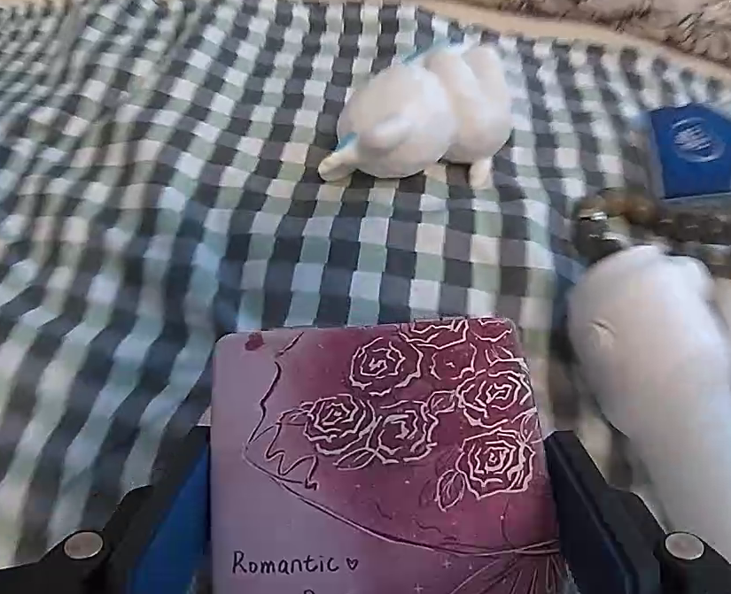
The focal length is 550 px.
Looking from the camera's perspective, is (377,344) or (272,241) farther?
(272,241)

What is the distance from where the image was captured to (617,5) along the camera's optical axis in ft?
0.82

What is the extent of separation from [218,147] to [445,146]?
0.286 feet

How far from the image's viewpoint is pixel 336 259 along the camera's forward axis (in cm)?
17.4

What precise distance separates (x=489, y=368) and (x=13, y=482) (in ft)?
0.43

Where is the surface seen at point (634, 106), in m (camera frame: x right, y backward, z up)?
(0.127, -0.226, 0.091)

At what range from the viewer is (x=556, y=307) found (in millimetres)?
167

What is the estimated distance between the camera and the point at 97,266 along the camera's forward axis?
171mm

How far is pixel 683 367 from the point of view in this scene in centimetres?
12.4

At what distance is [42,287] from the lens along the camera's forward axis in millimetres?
164

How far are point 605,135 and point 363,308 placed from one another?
137 millimetres

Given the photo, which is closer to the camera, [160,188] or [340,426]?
[340,426]

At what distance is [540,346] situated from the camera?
16.0cm

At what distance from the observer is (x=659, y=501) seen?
0.432 feet

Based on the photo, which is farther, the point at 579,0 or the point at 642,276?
the point at 579,0

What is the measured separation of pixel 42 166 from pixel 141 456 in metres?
0.14

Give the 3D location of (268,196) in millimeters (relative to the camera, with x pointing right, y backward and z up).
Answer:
(-35, -191, 36)

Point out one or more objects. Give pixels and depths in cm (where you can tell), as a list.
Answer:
- blue card box (705,152): 18.3 cm
- white bottle (670,374): 12.6 cm
- checked sheet (94,241): 17.6 cm
- bead bracelet (670,223)
